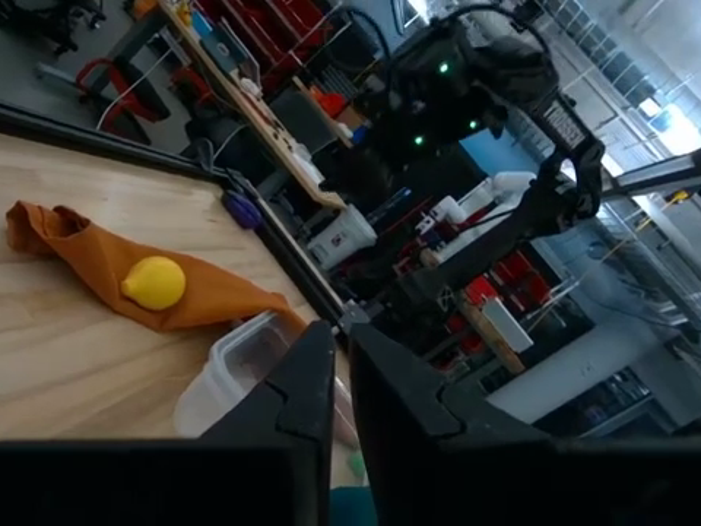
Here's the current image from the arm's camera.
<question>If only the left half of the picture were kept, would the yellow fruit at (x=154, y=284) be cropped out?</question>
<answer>no</answer>
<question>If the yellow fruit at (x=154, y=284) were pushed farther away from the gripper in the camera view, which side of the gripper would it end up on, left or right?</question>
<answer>left</answer>
